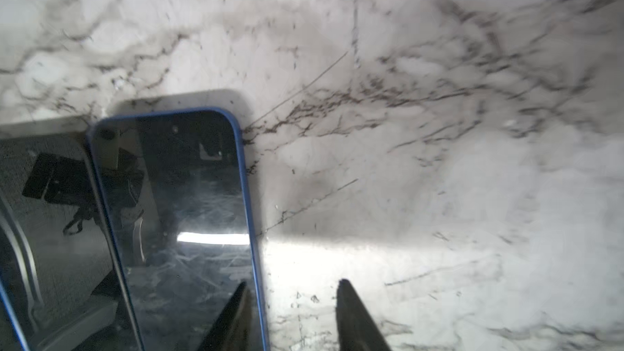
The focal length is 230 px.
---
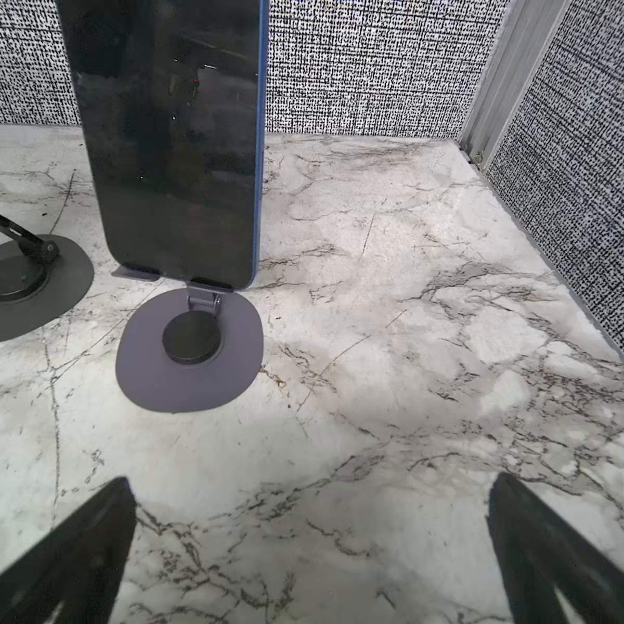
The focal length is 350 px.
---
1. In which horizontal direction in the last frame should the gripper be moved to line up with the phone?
left
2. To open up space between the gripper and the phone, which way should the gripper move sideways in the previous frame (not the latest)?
right
